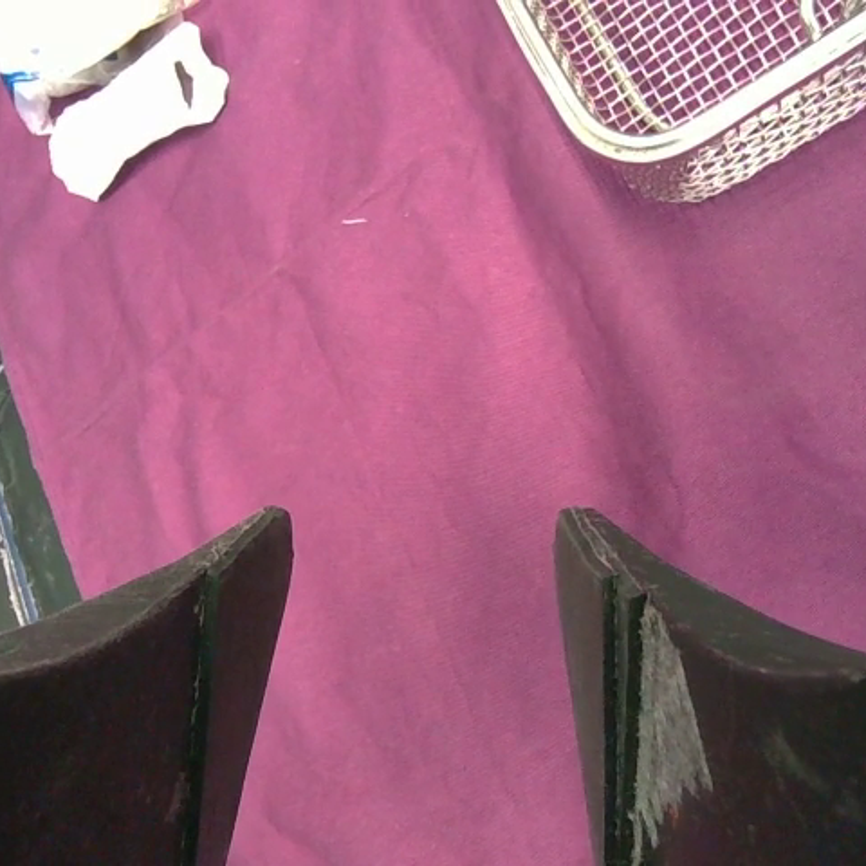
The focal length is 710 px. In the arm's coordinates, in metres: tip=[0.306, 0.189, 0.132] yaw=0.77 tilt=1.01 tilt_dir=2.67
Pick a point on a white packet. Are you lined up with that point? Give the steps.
White packet: pixel (51, 49)
Spot straight below the gripper: (574, 503)
Gap right in the image ~ -0.242 m
Gap up in the image ~ 0.211 m
Image right, in the arm's axes = (cos(yaw), sin(yaw)) = (cos(0.77), sin(0.77)) = (0.718, 0.696)
Image up, in the arm's axes = (-sin(yaw), cos(yaw)) = (-0.696, 0.718)
Move = gap right * image right + gap up * image up = -0.242 * (0.718, 0.696) + 0.211 * (-0.696, 0.718) = (-0.321, -0.017) m
New position = tip + move = (0.306, 0.189) + (-0.321, -0.017) = (-0.015, 0.172) m
Distance to move = sqrt((-0.321)**2 + (-0.017)**2) = 0.321 m
Lined up (within 0.02 m)? 0.321 >= 0.02, so no
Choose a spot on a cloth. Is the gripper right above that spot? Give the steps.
Cloth: pixel (776, 374)
Spot straight below the gripper: (574, 503)
Gap right in the image ~ 0.067 m
Gap up in the image ~ 0.041 m
Image right, in the arm's axes = (cos(yaw), sin(yaw)) = (cos(0.77), sin(0.77)) = (0.718, 0.696)
Image up, in the arm's axes = (-sin(yaw), cos(yaw)) = (-0.696, 0.718)
Move = gap right * image right + gap up * image up = 0.067 * (0.718, 0.696) + 0.041 * (-0.696, 0.718) = (0.020, 0.076) m
New position = tip + move = (0.306, 0.189) + (0.020, 0.076) = (0.326, 0.265) m
Distance to move = sqrt(0.020**2 + 0.076**2) = 0.079 m
Lined up (within 0.02 m)? 0.079 >= 0.02, so no
